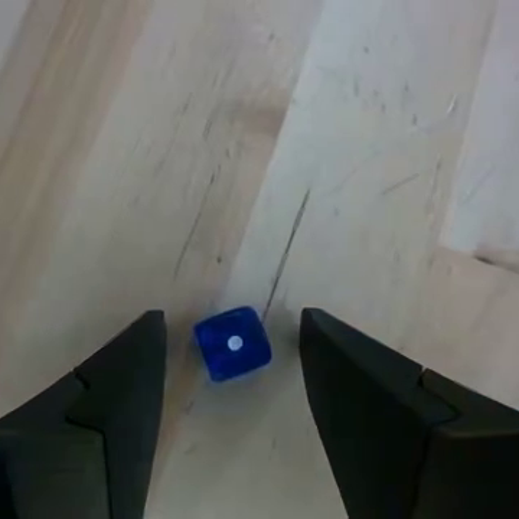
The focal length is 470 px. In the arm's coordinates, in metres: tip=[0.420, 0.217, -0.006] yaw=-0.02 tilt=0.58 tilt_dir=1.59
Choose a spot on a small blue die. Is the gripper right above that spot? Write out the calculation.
Small blue die: pixel (231, 338)
Going straight down, the gripper lands at: (243, 339)
Gap right in the picture ≈ -0.003 m
Gap up in the picture ≈ 0.000 m
Picture right, in the arm's axes = (cos(yaw), sin(yaw)) = (cos(-0.02), sin(-0.02)) = (1.000, -0.020)
Picture up, in the arm's axes = (-sin(yaw), cos(yaw)) = (0.020, 1.000)
Move = gap right · picture right + gap up · picture up = -0.003 · (1.000, -0.020) + 0.000 · (0.020, 1.000) = (-0.003, 0.000) m
Target = tip + move = (0.420, 0.217) + (-0.003, 0.000) = (0.417, 0.217) m
Distance to move = √((-0.003)² + 0.000²) = 0.003 m
Lined up (within 0.02 m)? 0.003 < 0.02, so yes
